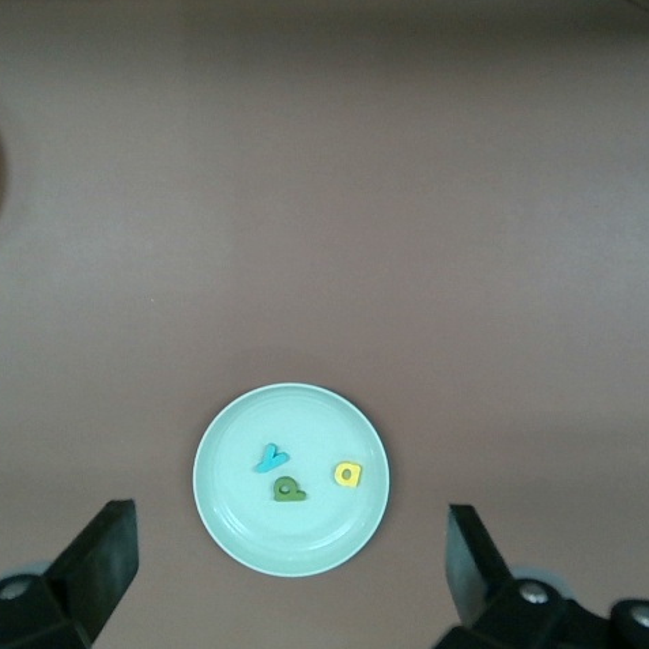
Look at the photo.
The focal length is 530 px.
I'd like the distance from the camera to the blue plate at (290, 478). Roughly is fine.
55 centimetres
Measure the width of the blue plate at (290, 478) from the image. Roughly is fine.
20 centimetres
